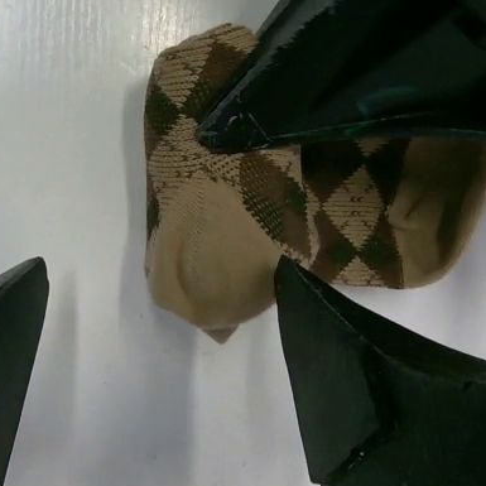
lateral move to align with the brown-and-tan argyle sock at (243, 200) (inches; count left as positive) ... -1.0
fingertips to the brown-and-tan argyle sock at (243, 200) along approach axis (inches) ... 0.9
